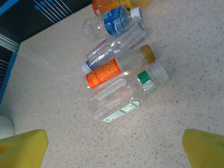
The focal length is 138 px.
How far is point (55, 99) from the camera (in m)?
0.43
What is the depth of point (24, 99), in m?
0.52
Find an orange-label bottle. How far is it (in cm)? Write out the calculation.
Pixel: (105, 75)
Opposite edges: (87, 82), (118, 65)
Size in pixels = √((118 - 87)² + (82 - 65)²) = 35 px
Actual size ≈ 7.6 cm
Depth = focal length × actual size / size in pixels = 138 × 7.6 / 35 = 30.0 cm
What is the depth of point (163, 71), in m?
0.24
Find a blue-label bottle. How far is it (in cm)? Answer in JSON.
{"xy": [113, 23], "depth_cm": 33.7}
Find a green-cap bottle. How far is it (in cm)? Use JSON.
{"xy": [122, 96], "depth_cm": 26.2}
